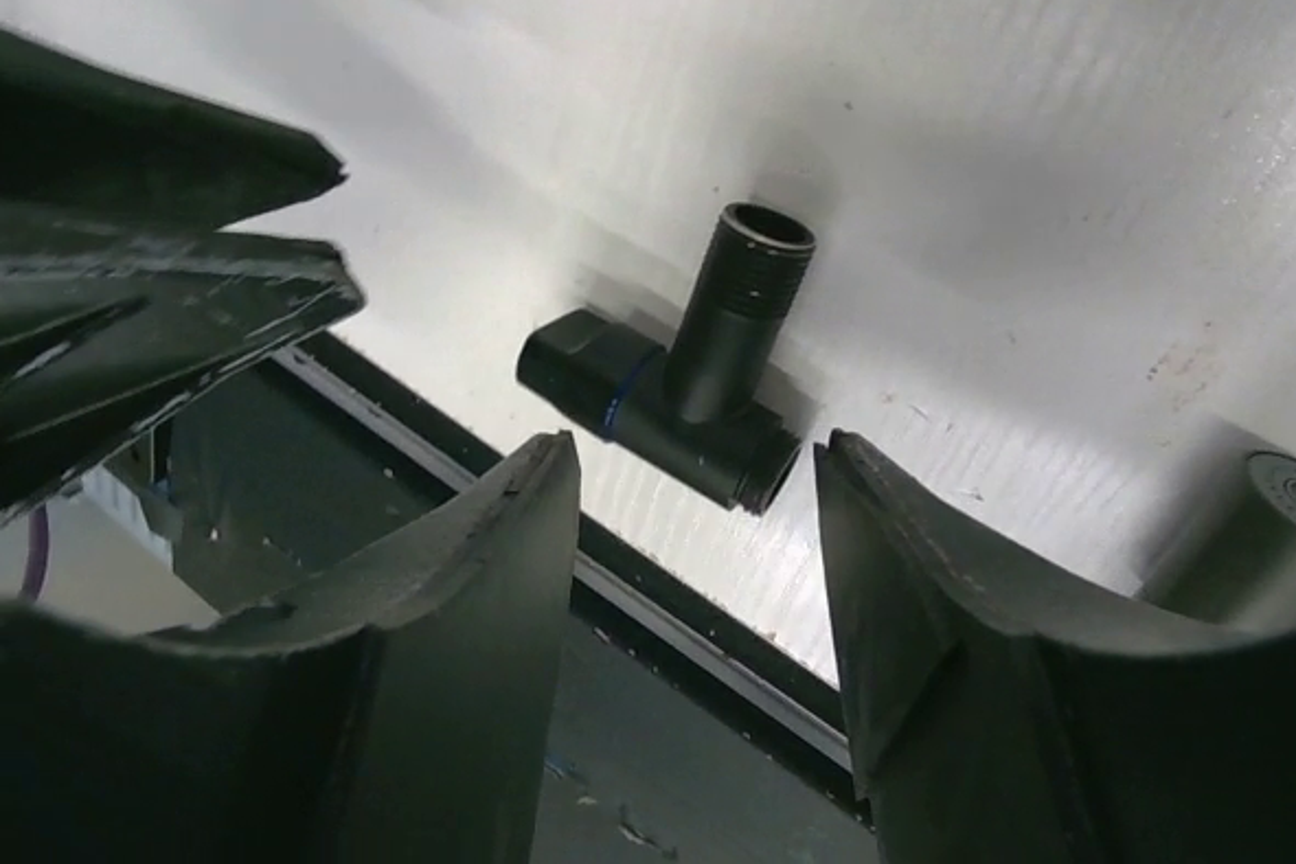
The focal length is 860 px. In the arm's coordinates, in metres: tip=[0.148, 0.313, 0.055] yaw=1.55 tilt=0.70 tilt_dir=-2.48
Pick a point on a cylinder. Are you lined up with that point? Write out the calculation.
Cylinder: at (762, 248)
Going straight down, the gripper lands at: (799, 361)
Offset right in the picture ≈ -0.002 m
Offset up in the picture ≈ 0.029 m
Picture right, in the arm's axes = (cos(yaw), sin(yaw)) = (cos(1.55), sin(1.55)) = (0.021, 1.000)
Picture up, in the arm's axes = (-sin(yaw), cos(yaw)) = (-1.000, 0.021)
Move = offset right · picture right + offset up · picture up = -0.002 · (0.021, 1.000) + 0.029 · (-1.000, 0.021) = (-0.029, -0.001) m
Goal = tip + move = (0.148, 0.313) + (-0.029, -0.001) = (0.119, 0.312) m
Distance to move = √((-0.029)² + (-0.001)²) = 0.029 m
Lined up (within 0.02 m)? 0.029 ≥ 0.02, so no
